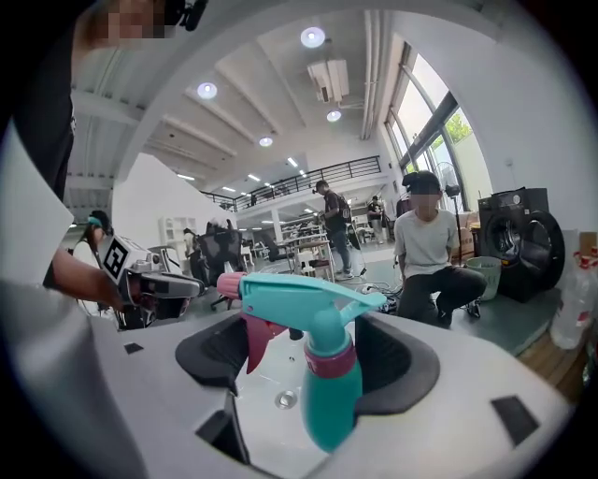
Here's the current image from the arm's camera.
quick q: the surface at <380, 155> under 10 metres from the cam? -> Yes
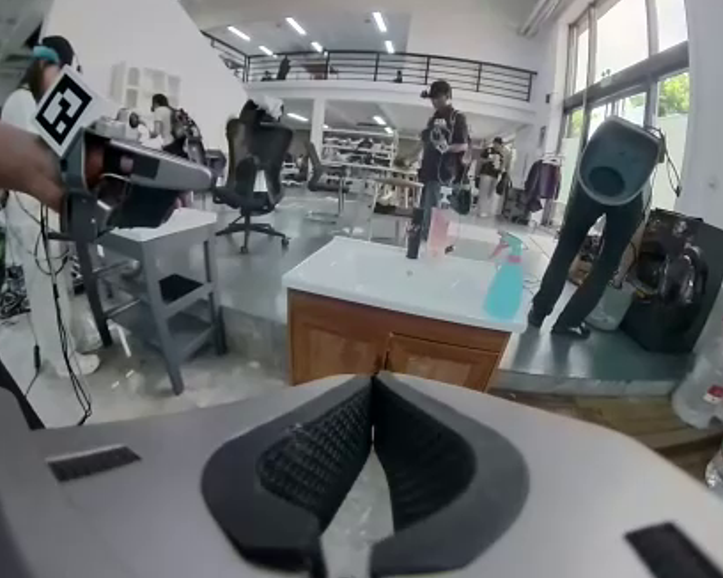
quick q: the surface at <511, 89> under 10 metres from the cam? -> Yes
